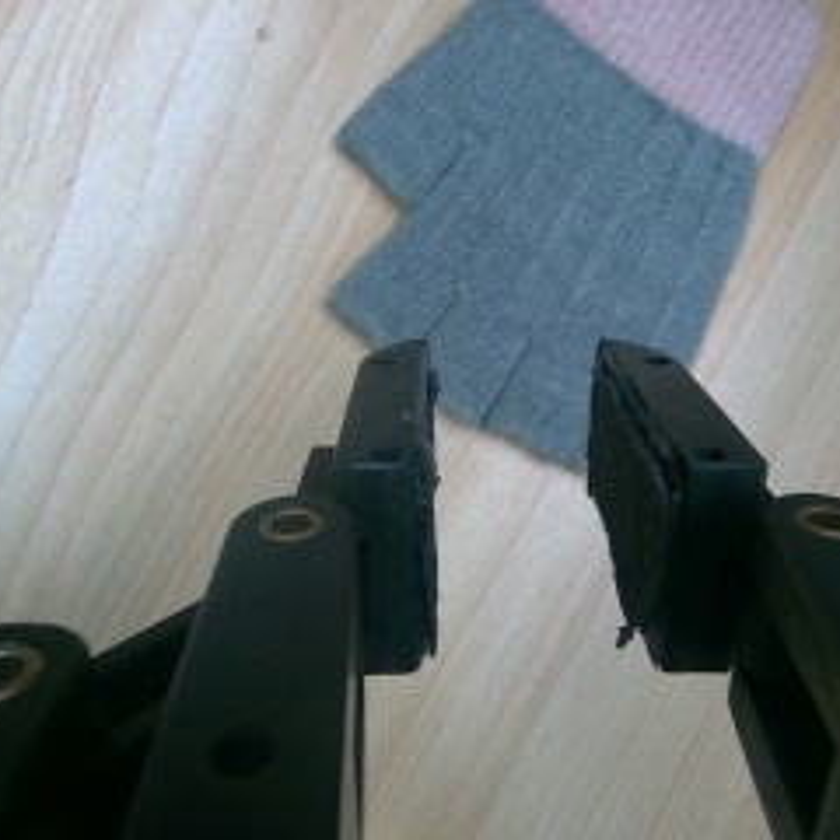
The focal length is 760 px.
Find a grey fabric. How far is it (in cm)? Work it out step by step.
Position in the image: (561, 243)
Edges: (358, 116), (695, 348)
Size in pixels = √((695 − 358)² + (348 − 116)²) = 409 px
Actual size ≈ 10.9 cm
Depth = focal length × actual size / size in pixels = 760 × 10.9 / 409 = 20.3 cm
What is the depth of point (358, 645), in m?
0.07
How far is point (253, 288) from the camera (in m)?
0.19
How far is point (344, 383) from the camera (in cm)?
19.1
